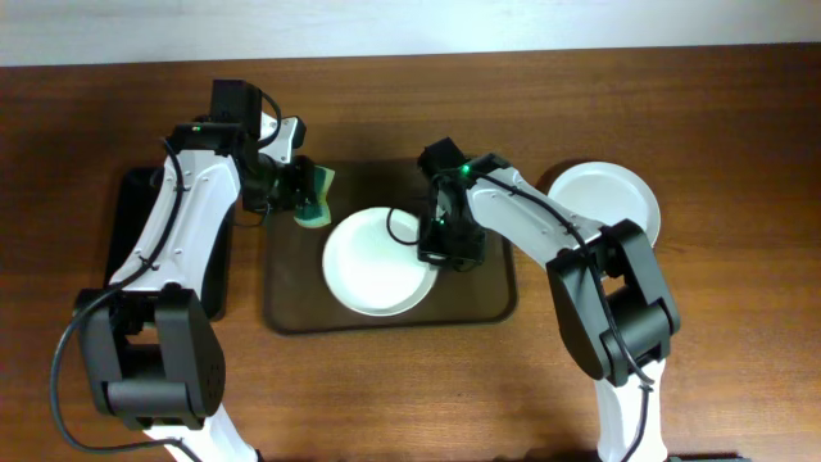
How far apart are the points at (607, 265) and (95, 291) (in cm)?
44.6
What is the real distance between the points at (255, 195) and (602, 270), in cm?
42.6
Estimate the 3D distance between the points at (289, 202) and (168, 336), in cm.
33.5
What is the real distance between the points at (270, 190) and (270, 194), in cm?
0.8
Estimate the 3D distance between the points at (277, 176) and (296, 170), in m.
0.038
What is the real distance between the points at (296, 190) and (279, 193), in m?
0.025
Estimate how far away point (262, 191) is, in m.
0.731
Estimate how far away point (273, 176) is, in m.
0.736
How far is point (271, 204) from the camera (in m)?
0.781
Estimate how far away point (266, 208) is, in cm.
78.4
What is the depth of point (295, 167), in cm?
77.6
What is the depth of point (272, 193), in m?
0.747
